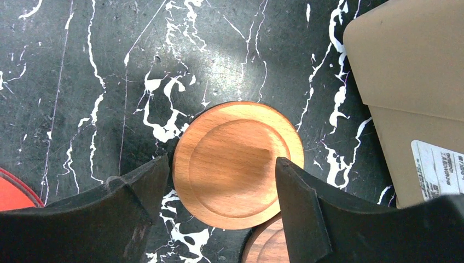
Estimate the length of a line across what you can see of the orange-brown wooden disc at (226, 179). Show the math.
True size ≈ 8.9 cm
Opposite edges: (204, 222), (266, 105)
Apparent size = √((266 - 204)² + (222 - 105)²) = 132 px
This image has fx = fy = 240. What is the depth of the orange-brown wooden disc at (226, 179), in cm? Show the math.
Distance = focal length · true size / apparent size = 240 · 8.9 / 132 = 16.2 cm
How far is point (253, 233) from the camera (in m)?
0.178
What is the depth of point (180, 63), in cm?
14.3
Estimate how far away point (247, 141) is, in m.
0.156
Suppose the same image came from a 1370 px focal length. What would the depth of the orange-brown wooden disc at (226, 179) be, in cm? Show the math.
Distance = focal length · true size / apparent size = 1370 · 8.9 / 132 = 92.4 cm
